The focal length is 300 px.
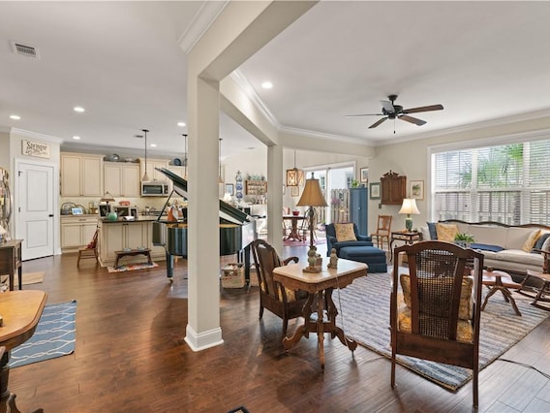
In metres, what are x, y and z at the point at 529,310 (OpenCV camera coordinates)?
(3.07, 1.26, 3.46)

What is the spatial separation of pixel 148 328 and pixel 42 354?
2.83 feet

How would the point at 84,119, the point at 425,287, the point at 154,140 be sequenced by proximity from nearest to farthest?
the point at 425,287
the point at 84,119
the point at 154,140

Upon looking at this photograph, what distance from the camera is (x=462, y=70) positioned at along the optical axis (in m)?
3.36

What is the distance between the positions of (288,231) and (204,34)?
28.1 ft

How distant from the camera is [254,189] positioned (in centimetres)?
1079

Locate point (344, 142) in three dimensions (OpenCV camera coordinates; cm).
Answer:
(166, -153, 697)

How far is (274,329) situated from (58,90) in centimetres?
424

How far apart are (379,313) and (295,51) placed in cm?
302

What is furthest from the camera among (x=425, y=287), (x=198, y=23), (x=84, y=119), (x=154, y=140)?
(x=154, y=140)

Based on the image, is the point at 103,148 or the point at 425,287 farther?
the point at 103,148

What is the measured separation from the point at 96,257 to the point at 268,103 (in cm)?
515

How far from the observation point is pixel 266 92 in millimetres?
4120

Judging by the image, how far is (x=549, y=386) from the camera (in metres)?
2.06

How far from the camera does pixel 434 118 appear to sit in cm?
536

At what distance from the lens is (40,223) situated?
6965mm

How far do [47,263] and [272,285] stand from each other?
5826 mm

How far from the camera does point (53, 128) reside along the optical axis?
20.8 ft

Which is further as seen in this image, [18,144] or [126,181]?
[126,181]

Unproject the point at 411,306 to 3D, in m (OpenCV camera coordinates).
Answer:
(0.96, 0.71, 2.05)

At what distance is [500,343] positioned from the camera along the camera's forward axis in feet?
8.79

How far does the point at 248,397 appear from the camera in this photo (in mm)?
2032

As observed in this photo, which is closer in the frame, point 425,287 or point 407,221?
point 425,287
